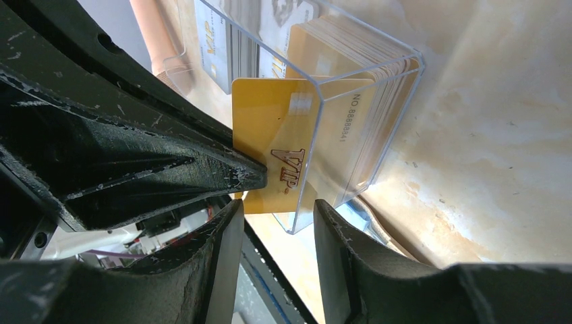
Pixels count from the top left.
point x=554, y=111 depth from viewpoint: 3.8 in
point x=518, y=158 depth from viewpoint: 4.4 in
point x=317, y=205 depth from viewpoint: 5.3 in
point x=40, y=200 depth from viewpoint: 4.3 in
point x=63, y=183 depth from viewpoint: 4.3 in
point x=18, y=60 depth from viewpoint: 3.0 in
